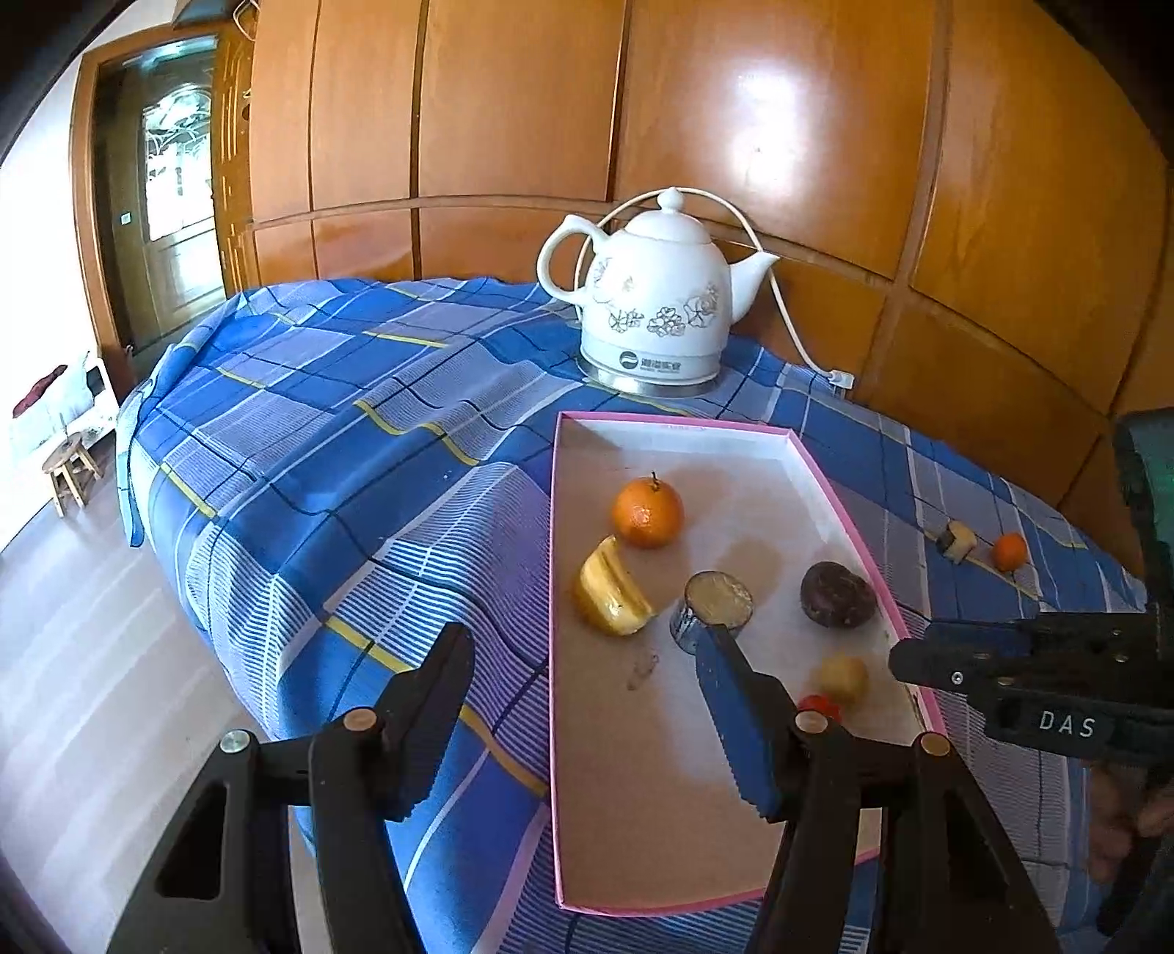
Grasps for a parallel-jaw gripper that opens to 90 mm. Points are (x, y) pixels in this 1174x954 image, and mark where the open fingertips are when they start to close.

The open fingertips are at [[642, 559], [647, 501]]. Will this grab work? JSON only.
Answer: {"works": true}

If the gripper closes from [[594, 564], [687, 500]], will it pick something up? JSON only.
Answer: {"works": false, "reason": "blocked"}

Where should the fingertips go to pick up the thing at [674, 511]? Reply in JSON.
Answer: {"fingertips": [[578, 513], [711, 542]]}

